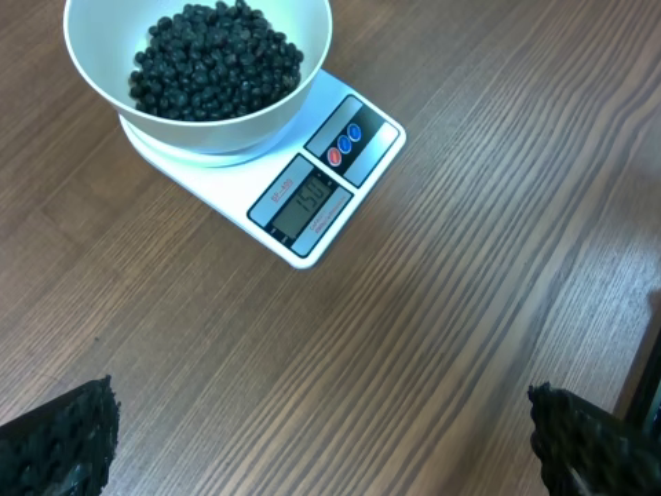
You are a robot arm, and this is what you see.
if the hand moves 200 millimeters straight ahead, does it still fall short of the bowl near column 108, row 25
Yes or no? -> yes
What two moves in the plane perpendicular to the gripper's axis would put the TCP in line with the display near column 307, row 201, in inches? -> To center the display near column 307, row 201 on the tool axis, the gripper moves 0.8 inches left and 1.8 inches down.
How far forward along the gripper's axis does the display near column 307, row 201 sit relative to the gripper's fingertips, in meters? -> Projected onto the approach axis, the distance from the fingertips to the display near column 307, row 201 comes to 0.252 meters.
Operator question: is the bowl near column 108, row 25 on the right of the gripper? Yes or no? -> no
